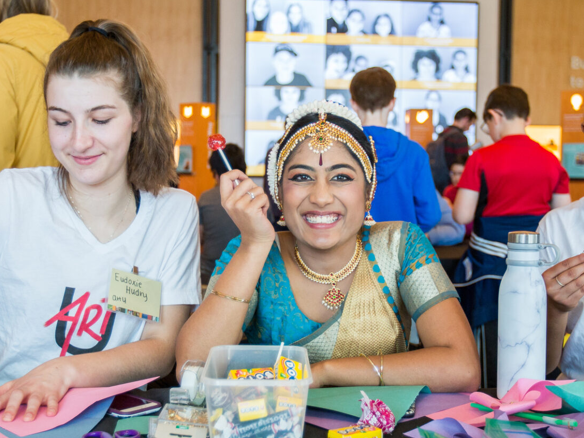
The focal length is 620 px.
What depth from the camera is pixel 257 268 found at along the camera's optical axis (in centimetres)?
140

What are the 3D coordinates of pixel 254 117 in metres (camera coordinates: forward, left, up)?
(6.51, 0.40, 1.07)

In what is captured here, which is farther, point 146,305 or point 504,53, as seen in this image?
point 504,53

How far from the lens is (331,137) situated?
1.50 meters

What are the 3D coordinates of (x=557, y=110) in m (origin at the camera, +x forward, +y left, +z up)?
(6.88, -2.95, 1.21)

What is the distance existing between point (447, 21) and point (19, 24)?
538 centimetres

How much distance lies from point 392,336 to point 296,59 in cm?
533

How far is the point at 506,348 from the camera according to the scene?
110 centimetres

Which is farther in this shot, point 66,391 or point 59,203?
point 59,203

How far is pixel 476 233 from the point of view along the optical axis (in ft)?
11.3

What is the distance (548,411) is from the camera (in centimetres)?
101

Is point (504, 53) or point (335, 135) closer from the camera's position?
point (335, 135)

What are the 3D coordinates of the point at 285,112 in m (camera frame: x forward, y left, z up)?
(6.46, 0.06, 1.11)

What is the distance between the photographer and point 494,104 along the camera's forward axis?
3.36 m

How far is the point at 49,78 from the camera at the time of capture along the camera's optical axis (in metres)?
1.51

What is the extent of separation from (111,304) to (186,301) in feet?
0.84

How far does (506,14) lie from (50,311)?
6425 millimetres

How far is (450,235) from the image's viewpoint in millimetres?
3621

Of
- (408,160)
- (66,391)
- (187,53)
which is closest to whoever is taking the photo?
(66,391)

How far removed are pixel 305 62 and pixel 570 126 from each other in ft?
8.72

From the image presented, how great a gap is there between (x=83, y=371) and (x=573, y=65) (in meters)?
6.92

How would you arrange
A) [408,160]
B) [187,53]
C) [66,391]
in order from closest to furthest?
[66,391], [408,160], [187,53]

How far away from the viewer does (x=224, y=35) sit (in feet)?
21.4
